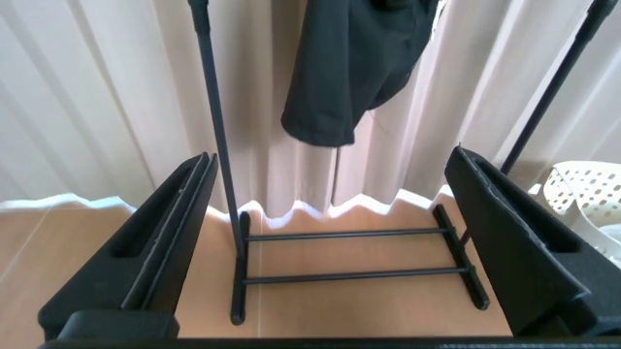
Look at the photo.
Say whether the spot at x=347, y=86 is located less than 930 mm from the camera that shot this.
Yep
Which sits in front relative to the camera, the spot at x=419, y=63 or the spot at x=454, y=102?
Going with the spot at x=419, y=63.
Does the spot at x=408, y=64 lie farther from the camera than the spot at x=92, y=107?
Nope
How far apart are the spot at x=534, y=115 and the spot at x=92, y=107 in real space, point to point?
They're about 1206 mm apart.
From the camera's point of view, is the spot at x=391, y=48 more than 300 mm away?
Yep
